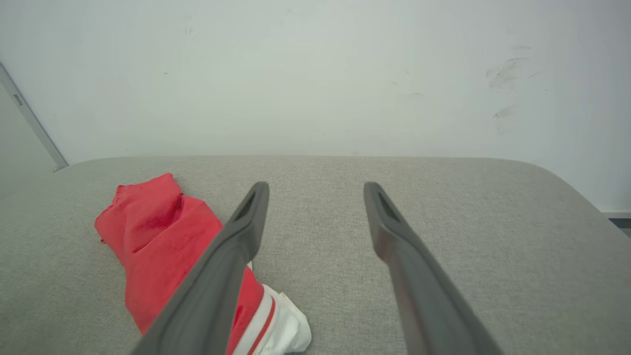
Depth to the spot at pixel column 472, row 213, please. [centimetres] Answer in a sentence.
In this image, the depth of the spot at pixel column 472, row 213 is roughly 31 cm.

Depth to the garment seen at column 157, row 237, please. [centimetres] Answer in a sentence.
In this image, the depth of the garment seen at column 157, row 237 is roughly 24 cm.

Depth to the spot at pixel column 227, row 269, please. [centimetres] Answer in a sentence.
In this image, the depth of the spot at pixel column 227, row 269 is roughly 7 cm.

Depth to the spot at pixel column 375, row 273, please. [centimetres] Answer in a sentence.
In this image, the depth of the spot at pixel column 375, row 273 is roughly 25 cm.

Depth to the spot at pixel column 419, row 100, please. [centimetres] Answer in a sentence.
In this image, the depth of the spot at pixel column 419, row 100 is roughly 58 cm.

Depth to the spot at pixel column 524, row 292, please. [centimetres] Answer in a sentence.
In this image, the depth of the spot at pixel column 524, row 292 is roughly 22 cm.

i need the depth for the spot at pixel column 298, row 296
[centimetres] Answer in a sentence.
The spot at pixel column 298, row 296 appears at a camera distance of 23 cm.

